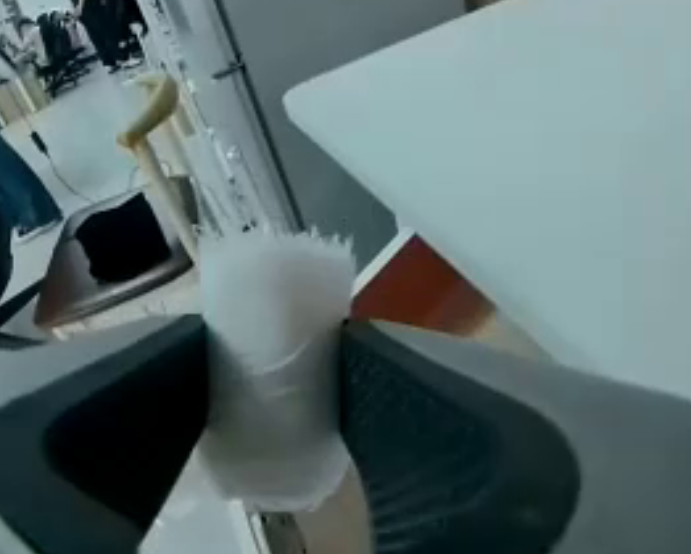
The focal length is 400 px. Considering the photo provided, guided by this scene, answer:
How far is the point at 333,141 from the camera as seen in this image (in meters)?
0.216

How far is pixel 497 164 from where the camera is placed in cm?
18.2

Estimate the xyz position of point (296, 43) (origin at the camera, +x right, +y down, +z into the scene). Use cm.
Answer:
(-7.2, -37.3, 56.6)

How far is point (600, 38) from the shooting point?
227mm

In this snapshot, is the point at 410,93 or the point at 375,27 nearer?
the point at 410,93

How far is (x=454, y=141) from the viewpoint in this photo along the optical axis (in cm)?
19.9

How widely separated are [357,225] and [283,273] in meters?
0.782

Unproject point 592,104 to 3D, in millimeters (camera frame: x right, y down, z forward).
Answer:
(135, -81, 188)

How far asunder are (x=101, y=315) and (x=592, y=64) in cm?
77.6

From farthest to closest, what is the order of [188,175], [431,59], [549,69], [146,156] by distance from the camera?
[188,175]
[146,156]
[431,59]
[549,69]

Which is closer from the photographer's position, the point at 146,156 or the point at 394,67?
the point at 394,67

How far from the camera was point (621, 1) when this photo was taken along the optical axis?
0.845 ft

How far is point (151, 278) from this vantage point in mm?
674

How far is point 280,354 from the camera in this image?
10.8cm

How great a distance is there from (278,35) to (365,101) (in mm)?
421

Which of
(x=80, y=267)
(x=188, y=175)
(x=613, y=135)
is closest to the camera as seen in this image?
(x=613, y=135)

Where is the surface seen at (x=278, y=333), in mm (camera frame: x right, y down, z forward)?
(-17, 15, 107)

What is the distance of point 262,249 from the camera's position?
0.105m

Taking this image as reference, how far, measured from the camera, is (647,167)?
155 mm

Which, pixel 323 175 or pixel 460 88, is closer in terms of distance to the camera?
pixel 460 88

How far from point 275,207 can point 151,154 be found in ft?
0.902

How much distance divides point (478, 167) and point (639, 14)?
22.5 cm

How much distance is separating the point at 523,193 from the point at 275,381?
125 mm
